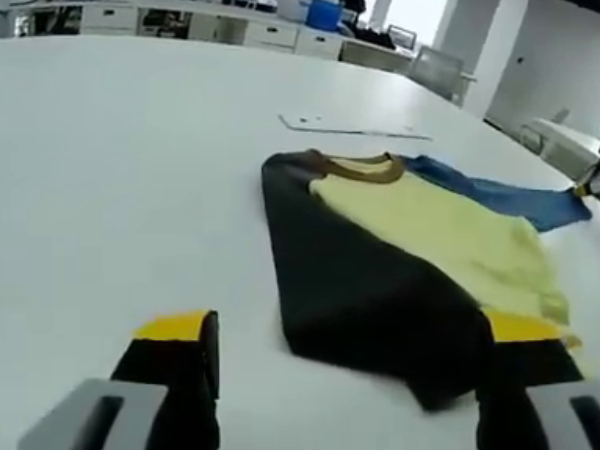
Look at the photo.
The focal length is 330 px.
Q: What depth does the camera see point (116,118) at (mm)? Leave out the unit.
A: 356
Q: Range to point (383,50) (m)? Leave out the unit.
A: 2.468
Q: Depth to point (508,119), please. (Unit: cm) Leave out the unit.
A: 413.0
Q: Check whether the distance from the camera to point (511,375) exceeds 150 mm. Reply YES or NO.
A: NO.
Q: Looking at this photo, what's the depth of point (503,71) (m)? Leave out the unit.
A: 3.633
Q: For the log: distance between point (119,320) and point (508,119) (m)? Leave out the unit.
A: 5.380
